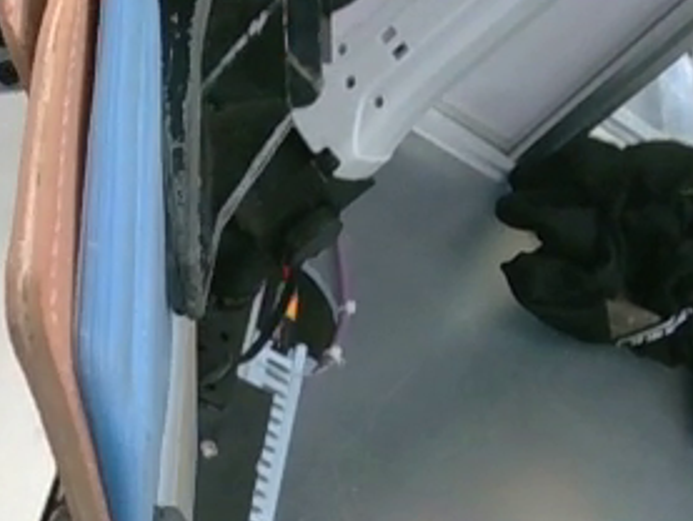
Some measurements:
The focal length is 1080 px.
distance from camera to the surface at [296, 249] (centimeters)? 61.0 cm.
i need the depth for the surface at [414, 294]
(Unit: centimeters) 81.7 cm.
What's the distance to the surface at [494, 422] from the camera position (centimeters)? 79.1 cm.
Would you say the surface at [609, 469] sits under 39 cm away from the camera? Nope.
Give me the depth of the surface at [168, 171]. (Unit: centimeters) 16.3 cm.
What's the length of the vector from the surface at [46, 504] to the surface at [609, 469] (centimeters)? 45.5 cm.
